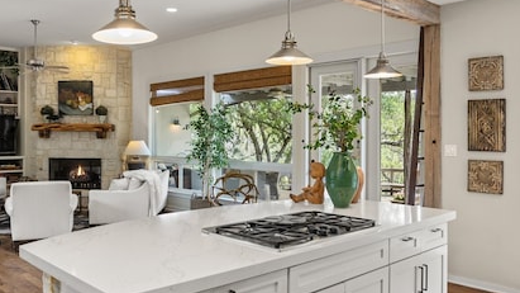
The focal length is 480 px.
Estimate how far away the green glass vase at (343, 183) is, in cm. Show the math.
Opposite edges: (341, 151), (341, 208)
Real size: about 36.8 cm
Size in the image = 208 - 151 = 57 px
Distance = focal length * real size / size in the image = 480 * 36.8 / 57 = 309.9 cm
